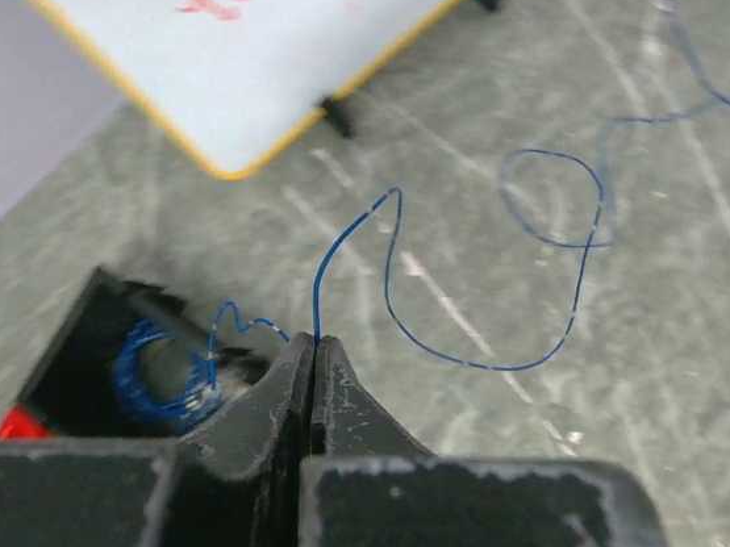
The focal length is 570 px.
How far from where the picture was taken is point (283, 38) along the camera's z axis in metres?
0.400

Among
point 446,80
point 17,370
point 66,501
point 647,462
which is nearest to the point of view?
point 66,501

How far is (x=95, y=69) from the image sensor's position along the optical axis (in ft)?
1.531

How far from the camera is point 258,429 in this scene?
8.5 centimetres

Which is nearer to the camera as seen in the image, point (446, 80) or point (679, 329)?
point (679, 329)

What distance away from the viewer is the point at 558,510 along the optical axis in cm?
3.2

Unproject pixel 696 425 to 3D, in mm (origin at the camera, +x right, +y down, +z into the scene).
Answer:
(217, 100, 377)

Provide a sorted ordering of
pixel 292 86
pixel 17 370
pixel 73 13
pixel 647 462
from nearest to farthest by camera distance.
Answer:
pixel 73 13, pixel 647 462, pixel 292 86, pixel 17 370

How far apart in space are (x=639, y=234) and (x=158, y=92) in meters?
0.349

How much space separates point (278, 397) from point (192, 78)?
0.348m

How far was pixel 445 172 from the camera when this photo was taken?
0.437 metres

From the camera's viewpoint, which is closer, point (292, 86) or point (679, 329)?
point (679, 329)

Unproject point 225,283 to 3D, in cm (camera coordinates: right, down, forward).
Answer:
(-11.4, 0.8, 46.1)

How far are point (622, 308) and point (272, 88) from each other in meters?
0.293

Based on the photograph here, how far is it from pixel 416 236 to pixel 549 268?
9.9 centimetres

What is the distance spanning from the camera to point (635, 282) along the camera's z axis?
0.398 m

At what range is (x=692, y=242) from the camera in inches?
15.51

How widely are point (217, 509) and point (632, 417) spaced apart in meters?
0.400

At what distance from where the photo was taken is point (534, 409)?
15.71 inches

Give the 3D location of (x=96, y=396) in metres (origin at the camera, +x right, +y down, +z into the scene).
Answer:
(-0.213, 0.098, 0.439)

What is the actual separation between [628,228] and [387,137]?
18.9 centimetres

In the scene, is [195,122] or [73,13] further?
[195,122]

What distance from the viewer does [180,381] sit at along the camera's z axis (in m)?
0.451
